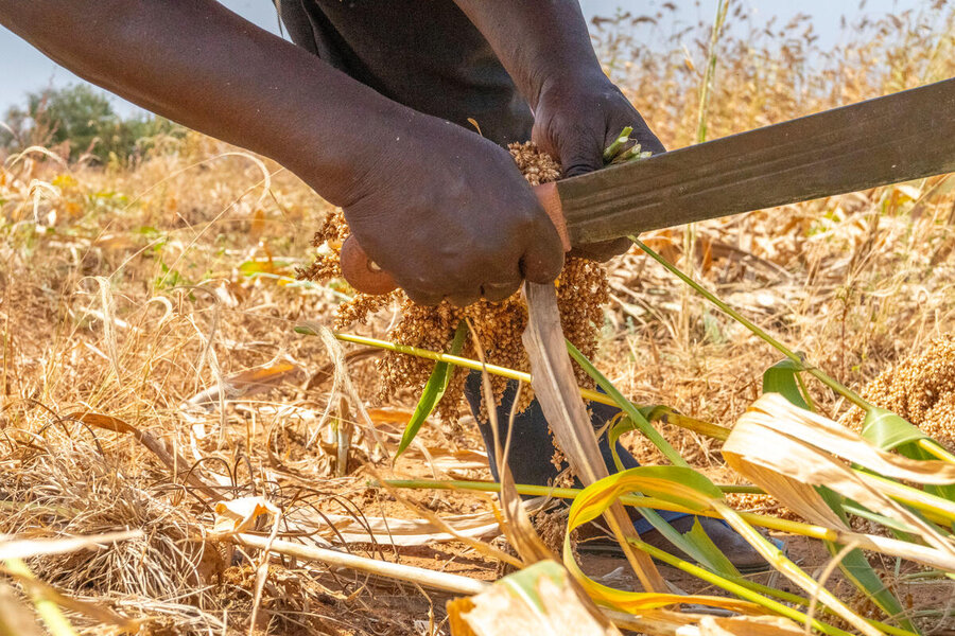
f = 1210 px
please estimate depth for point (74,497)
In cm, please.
70

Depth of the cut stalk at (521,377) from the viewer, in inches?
28

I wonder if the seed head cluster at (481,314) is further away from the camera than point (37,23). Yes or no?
Yes.

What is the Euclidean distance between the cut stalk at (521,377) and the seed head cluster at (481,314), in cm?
5

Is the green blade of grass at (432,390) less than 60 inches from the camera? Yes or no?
Yes.

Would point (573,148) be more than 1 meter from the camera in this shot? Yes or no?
No.

